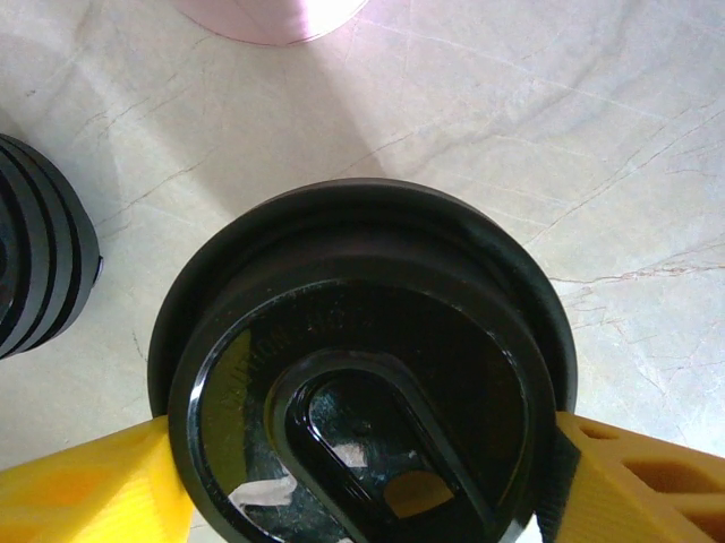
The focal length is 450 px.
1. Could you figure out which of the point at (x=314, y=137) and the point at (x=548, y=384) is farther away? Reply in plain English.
Of the pair the point at (x=314, y=137) and the point at (x=548, y=384), the one farther out is the point at (x=314, y=137).
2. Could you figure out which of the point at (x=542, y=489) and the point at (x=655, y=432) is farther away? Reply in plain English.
Of the pair the point at (x=542, y=489) and the point at (x=655, y=432), the one farther out is the point at (x=655, y=432).
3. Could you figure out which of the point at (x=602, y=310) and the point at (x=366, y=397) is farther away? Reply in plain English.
Of the pair the point at (x=602, y=310) and the point at (x=366, y=397), the one farther out is the point at (x=602, y=310).
